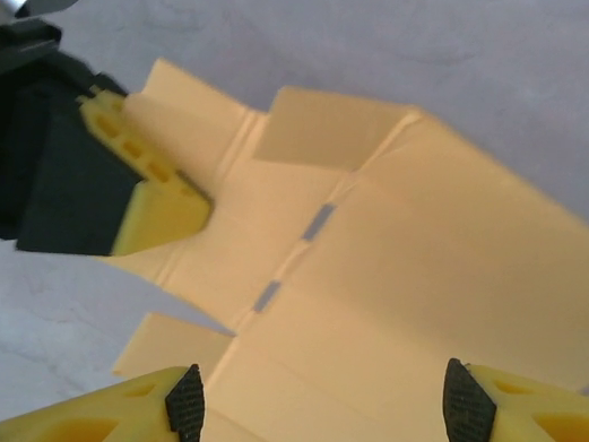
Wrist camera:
<question>What is the remaining forward travel for the fingers to reach the paper box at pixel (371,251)?
(A) 367 millimeters
(B) 98 millimeters
(C) 51 millimeters
(D) 190 millimeters</question>
<answer>(B) 98 millimeters</answer>
<question>What lateral offset separates the paper box from the gripper's fingertips?
(A) 21 millimeters right
(B) 21 millimeters left</question>
<answer>(A) 21 millimeters right</answer>
